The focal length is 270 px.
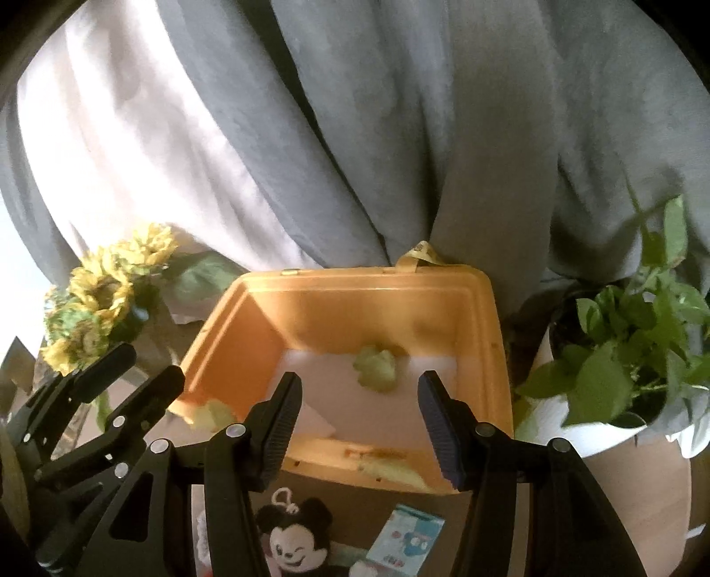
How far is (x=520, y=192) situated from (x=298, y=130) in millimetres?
170

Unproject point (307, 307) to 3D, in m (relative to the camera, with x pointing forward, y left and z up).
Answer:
(0.317, 0.060, -0.003)

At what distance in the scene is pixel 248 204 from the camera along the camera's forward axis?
313 mm

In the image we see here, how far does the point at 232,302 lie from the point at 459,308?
0.252 m

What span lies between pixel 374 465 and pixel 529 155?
213 mm

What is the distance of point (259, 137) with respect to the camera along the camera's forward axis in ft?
0.601

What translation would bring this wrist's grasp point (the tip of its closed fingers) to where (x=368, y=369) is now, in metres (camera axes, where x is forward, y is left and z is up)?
(0.175, -0.011, -0.036)

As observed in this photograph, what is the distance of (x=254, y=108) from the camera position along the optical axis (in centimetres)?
16.0

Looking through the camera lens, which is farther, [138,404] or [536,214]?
[536,214]

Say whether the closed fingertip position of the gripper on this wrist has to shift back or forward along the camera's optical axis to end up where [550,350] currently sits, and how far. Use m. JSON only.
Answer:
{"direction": "forward", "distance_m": 0.032}

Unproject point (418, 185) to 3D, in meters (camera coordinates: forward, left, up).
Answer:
(0.225, -0.053, 0.107)

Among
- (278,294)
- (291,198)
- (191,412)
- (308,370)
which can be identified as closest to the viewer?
(191,412)

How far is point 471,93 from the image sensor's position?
4.42 inches

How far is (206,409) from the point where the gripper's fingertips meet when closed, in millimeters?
137

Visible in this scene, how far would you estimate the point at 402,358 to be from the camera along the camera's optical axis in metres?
0.345

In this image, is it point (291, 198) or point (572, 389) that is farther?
point (291, 198)

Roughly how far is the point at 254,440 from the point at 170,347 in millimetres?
312

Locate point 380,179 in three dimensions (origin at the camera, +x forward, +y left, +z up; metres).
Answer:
(0.219, -0.019, 0.109)

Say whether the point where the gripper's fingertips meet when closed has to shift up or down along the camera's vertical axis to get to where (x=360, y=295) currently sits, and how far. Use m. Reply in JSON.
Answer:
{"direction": "up", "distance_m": 0.047}

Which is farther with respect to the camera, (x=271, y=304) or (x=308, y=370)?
(x=308, y=370)

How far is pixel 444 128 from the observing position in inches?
7.97

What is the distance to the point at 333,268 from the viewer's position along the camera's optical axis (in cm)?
30.3

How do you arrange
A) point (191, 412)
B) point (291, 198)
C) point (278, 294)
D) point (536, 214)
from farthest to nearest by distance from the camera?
point (278, 294) > point (291, 198) > point (191, 412) > point (536, 214)

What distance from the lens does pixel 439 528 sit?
7.18 inches

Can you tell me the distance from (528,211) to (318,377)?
0.305 m

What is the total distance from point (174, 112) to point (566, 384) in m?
0.439

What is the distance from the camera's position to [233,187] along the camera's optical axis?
294mm
